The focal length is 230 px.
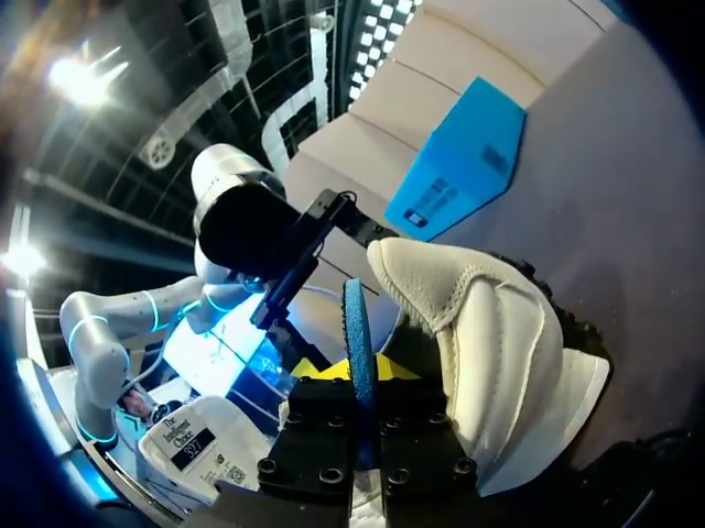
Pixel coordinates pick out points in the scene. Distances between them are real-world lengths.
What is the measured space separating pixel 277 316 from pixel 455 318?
0.147 metres

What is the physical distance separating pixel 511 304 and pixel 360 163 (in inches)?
77.32

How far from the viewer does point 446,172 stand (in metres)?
0.339

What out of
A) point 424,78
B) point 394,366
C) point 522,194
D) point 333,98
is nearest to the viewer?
point 394,366

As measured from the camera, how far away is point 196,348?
1328 mm

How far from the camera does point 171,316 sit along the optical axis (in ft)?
1.422

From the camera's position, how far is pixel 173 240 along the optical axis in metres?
4.001

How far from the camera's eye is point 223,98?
10.107ft

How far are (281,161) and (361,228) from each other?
21.619 feet

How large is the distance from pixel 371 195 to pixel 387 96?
1.154 meters

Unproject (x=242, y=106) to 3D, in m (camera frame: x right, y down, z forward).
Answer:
(-2.769, -3.651, 3.608)

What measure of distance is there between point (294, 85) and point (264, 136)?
1528mm

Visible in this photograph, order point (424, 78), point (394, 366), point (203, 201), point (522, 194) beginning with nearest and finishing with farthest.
point (394, 366) → point (203, 201) → point (522, 194) → point (424, 78)

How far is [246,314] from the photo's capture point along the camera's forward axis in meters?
1.602

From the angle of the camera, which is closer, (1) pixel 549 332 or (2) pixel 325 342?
(1) pixel 549 332

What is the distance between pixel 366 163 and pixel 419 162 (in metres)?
1.640

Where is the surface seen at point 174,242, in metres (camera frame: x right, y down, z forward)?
(-4.593, -0.672, 4.065)

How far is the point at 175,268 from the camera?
435.4cm

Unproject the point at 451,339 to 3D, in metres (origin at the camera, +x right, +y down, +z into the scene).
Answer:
(0.029, 0.024, 0.074)

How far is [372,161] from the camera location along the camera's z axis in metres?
1.846

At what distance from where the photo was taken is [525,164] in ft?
0.861

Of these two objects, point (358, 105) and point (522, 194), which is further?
point (358, 105)

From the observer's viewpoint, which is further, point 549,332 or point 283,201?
point 283,201
